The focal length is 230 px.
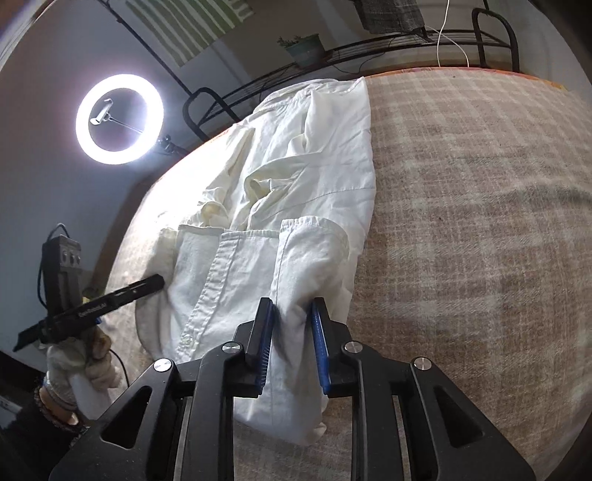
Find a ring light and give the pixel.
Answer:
(119, 117)

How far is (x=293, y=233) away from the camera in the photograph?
0.435 feet

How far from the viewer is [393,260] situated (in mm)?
143

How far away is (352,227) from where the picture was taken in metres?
0.158

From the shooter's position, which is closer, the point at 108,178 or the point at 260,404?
the point at 260,404

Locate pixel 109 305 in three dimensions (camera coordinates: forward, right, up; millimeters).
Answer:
(191, -206, -67)

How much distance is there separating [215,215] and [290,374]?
20.2 cm

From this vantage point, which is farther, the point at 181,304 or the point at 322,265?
the point at 181,304

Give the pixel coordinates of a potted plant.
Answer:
[303,48]

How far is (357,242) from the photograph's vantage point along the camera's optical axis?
15.2 centimetres

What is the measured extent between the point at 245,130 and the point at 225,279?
26.7 cm

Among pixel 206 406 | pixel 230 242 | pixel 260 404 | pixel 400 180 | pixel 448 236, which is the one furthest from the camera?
pixel 230 242

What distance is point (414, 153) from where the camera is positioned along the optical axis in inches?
6.62

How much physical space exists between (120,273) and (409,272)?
568 millimetres

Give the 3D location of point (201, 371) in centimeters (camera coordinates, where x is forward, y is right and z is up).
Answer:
(6.3, -2.9, -4.1)

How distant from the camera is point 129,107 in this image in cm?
38.2

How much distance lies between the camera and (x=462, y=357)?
0.300 ft

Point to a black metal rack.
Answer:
[370,48]

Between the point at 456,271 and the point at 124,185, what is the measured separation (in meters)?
2.698

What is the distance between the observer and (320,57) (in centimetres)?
63.7
